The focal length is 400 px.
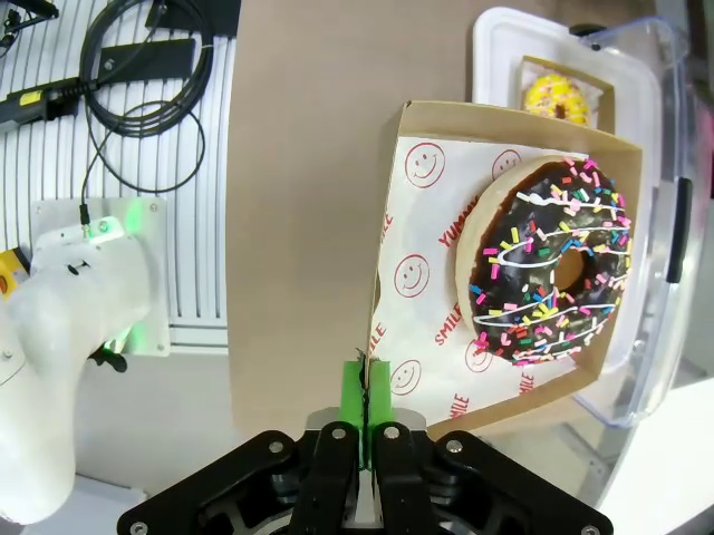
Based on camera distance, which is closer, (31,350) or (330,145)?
(31,350)

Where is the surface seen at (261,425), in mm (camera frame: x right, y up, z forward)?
(-120, -184, 471)

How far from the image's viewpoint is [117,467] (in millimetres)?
1493

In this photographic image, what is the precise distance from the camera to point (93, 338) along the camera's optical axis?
36.2 cm

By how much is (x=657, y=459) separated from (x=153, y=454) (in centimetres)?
181.1

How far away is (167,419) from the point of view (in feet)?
4.756

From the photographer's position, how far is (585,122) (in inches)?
15.65

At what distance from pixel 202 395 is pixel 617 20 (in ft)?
5.400

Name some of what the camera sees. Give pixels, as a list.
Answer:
- sprinkled donut [552, 262]

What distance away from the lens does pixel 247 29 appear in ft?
1.170

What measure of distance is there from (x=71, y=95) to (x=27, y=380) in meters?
0.429

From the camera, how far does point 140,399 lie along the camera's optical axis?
141.0 cm

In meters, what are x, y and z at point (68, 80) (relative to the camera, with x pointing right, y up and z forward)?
(-0.421, 0.287, 0.428)

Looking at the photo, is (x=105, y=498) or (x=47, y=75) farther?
(x=105, y=498)

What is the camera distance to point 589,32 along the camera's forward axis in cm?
35.0

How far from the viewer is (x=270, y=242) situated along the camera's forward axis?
1.372 feet

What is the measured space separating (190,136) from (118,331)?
0.917 ft

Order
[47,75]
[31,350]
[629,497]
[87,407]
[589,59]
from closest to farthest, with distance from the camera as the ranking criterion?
[31,350], [589,59], [47,75], [629,497], [87,407]
